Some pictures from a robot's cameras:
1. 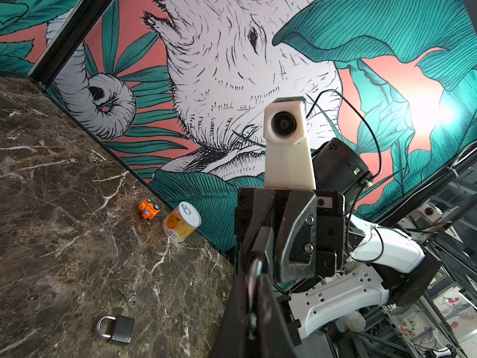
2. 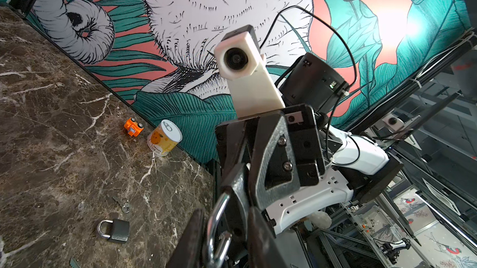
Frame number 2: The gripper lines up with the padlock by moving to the left.
